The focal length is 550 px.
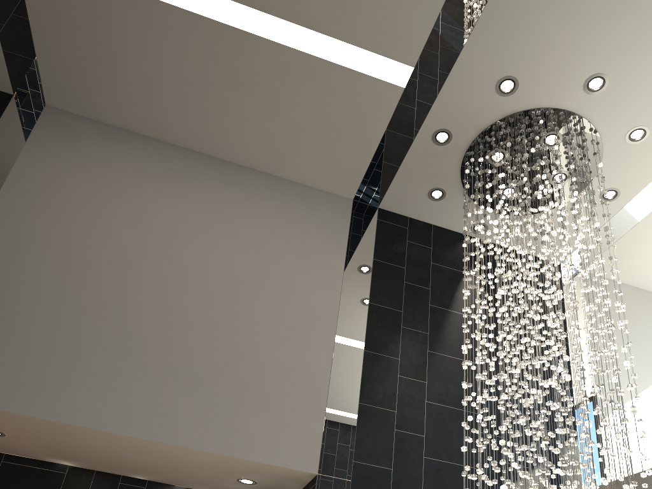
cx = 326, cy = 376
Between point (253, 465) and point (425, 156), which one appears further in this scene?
point (425, 156)

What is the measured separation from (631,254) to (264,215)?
4.19m

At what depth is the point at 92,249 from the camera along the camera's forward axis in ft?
16.1

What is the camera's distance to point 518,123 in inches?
196

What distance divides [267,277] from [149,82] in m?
2.06

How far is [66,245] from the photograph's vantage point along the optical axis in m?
4.85

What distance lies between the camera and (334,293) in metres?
5.45

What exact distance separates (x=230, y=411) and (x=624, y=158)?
172 inches

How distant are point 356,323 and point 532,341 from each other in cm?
166

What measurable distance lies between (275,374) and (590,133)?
11.8 ft

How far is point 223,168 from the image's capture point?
5714 millimetres

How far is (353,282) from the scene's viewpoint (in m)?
5.57

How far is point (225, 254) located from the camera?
5.28 metres

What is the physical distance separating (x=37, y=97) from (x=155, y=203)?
61.7 inches

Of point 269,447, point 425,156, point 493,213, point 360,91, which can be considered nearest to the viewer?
point 269,447

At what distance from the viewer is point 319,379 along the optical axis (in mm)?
5004

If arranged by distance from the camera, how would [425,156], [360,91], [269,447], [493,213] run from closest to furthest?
[269,447] < [360,91] < [425,156] < [493,213]

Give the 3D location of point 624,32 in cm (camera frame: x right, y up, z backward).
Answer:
(228, 264, -420)

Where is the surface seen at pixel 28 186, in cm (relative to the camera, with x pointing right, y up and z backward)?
(-270, 172, -498)

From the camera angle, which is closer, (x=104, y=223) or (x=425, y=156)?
(x=104, y=223)

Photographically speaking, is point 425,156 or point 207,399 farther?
point 425,156

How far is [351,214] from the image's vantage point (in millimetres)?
5949

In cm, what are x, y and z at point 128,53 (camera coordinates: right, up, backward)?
(-174, 284, -484)
